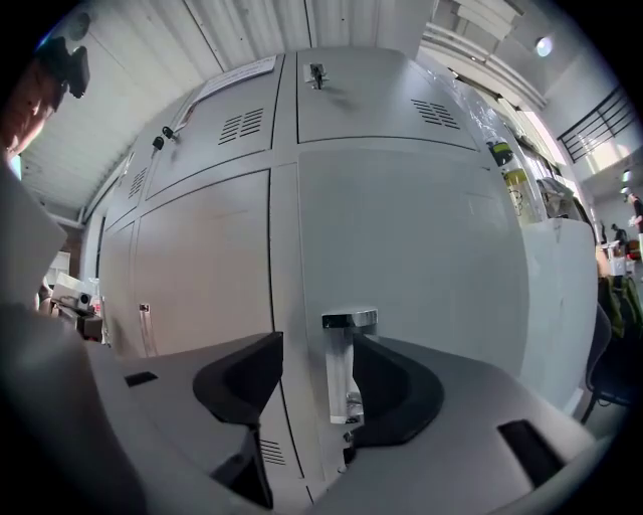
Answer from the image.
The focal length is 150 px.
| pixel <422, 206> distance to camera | 0.126 m |
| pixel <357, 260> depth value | 0.127 m |
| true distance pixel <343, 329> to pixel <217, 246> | 0.148 m |
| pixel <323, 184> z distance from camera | 0.139 m |
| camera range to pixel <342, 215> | 0.133 m |
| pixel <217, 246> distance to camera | 0.143 m |
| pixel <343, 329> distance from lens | 0.120 m |
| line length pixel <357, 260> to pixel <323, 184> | 0.079 m |
